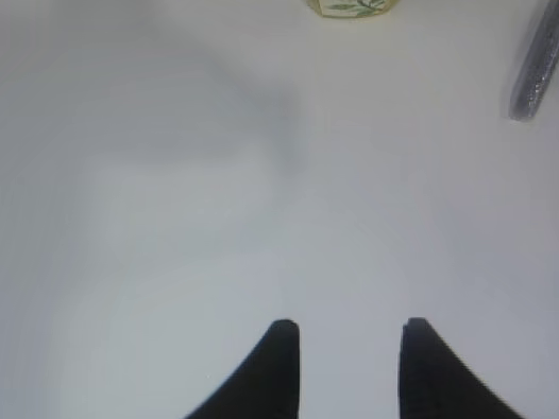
fingers-to-silver glue pen at (548, 48) vertical offset, tool frame - 57 millimeters up.
fingertips to the silver glue pen at (548, 48) along approach axis - 242 millimeters.
the silver glue pen at (548, 48) left-right relation to gripper - Right.
